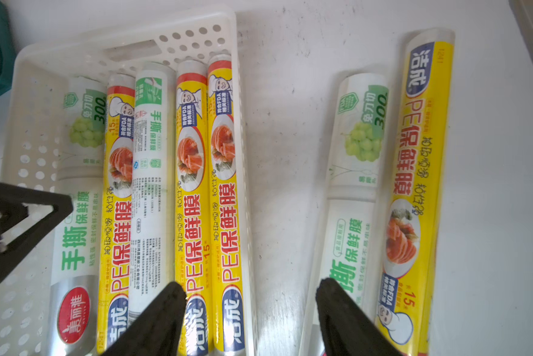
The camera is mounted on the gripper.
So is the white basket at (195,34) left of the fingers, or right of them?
left
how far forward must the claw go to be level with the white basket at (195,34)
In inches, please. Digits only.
7.6
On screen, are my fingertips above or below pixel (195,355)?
above
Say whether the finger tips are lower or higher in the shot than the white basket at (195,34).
lower
